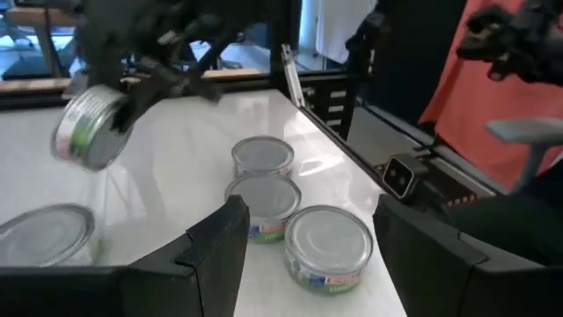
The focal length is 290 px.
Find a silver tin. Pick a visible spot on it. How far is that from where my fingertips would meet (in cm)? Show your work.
Where the fingertips would meet: pixel (310, 211), depth ≈ 11.0 cm
Silver tin: pixel (262, 154), depth ≈ 38.8 cm
Ahead = object depth - fingertip depth = 38.8 - 11.0 = 27.8 cm
Right of the fingertips ≈ -4.0 cm
Down from the fingertips ≈ -2.9 cm
Distance = √(ahead² + right² + down²) = √(27.8² + (-4.0)² + (-2.9)²) = 28.2 cm
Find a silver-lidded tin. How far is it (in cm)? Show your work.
Pixel: (329, 239)
Edges: (308, 288), (342, 209)
Span in pixels = √((342 - 308)² + (288 - 209)²) = 86 px
Real span ≈ 8.7 cm
Distance from the camera = focal length × real span / span in pixels = 290 × 8.7 / 86 = 29.3 cm
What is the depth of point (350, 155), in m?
0.469
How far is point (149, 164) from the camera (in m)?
0.413
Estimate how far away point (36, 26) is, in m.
1.481
